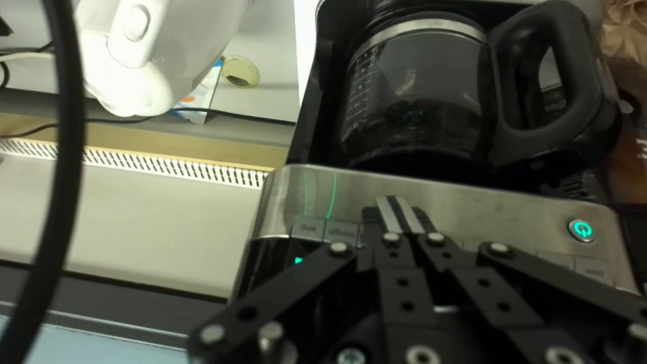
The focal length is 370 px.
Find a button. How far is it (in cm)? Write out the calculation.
Position in the image: (580, 229)
Endpoints: (569, 224), (595, 237)
Size in the image = sqrt((595 - 569)^2 + (237 - 224)^2) = 29 px
True size ≈ 1.3 cm
Distance from the camera = focal length * true size / size in the image = 370 * 1.3 / 29 = 16.6 cm
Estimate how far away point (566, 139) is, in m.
0.196
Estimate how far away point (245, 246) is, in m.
0.198
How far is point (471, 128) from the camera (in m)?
0.246
